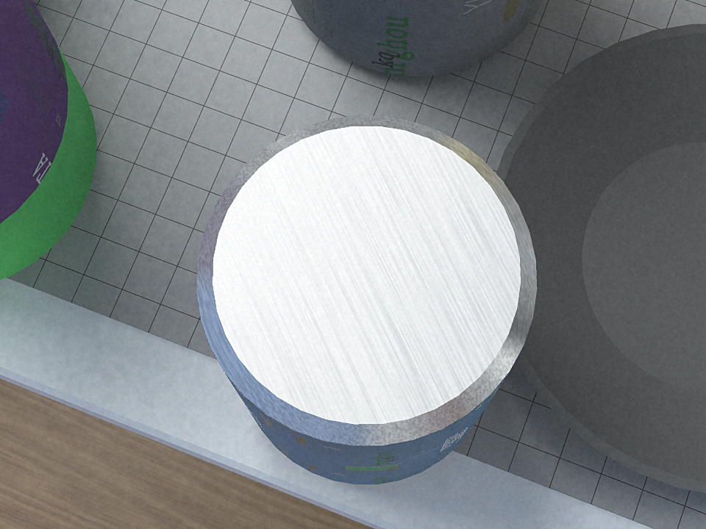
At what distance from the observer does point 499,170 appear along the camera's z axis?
370mm

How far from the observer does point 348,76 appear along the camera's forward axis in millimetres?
401

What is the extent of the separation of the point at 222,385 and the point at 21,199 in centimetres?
8.1

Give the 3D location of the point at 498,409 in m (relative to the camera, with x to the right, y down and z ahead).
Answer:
(0.043, 0.043, 0.375)

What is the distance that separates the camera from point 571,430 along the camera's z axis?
37.3 centimetres

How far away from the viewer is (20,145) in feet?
1.073

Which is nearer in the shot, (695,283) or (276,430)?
(276,430)

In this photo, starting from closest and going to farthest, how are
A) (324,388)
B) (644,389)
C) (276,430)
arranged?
(324,388)
(276,430)
(644,389)

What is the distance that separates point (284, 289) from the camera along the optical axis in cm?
27.1

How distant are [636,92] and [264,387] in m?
0.175

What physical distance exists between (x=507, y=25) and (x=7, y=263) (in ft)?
0.539

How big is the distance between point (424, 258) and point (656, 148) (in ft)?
0.474

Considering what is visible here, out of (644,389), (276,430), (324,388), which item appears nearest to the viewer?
(324,388)

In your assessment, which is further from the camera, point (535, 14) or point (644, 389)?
point (535, 14)

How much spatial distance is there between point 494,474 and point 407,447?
0.099 m

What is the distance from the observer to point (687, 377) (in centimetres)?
37.3

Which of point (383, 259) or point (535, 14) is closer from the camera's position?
point (383, 259)

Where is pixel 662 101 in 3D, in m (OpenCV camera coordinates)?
(0.094, -0.049, 0.386)

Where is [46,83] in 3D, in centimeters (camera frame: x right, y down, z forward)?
(-8.0, -4.7, 33.3)

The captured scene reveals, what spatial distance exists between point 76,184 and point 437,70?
0.377 ft

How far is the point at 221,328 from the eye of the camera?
27.0 centimetres

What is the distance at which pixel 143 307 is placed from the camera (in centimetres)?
38.3

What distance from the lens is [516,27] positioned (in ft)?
1.273
